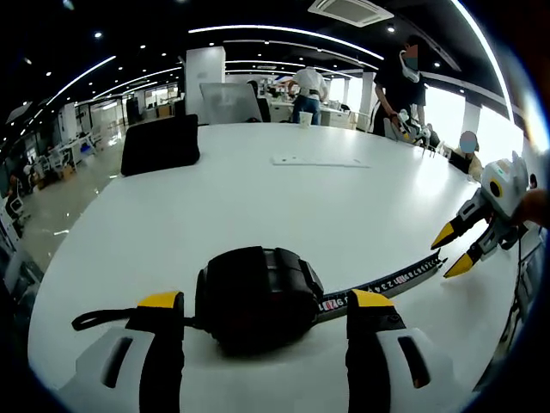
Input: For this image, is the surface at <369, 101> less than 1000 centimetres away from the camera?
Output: Yes
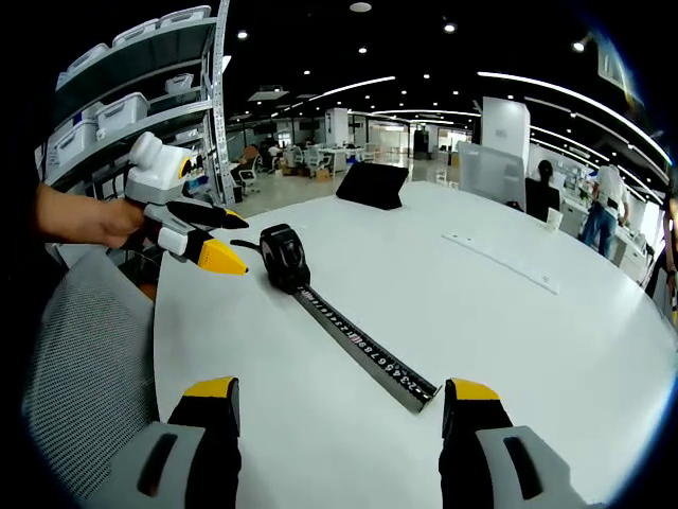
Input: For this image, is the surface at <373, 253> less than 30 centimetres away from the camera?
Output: No
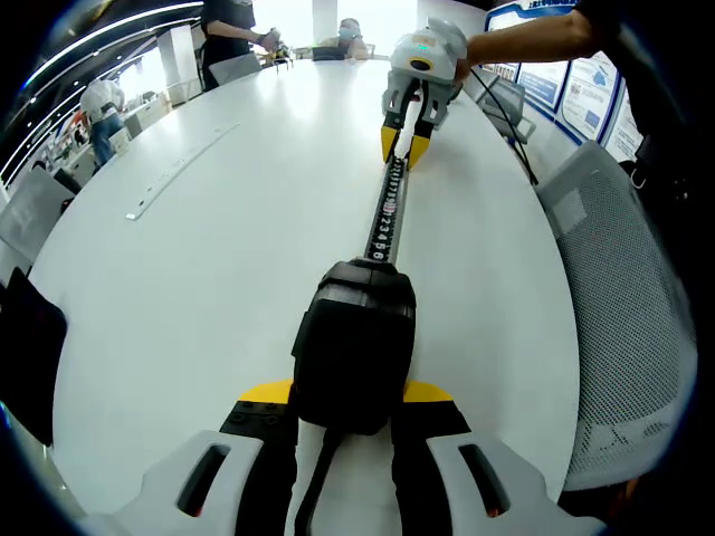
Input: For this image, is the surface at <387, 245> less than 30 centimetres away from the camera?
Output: Yes
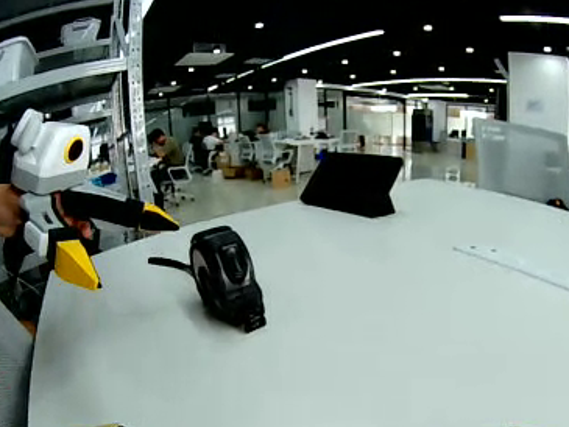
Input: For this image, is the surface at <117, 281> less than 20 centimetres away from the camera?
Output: No
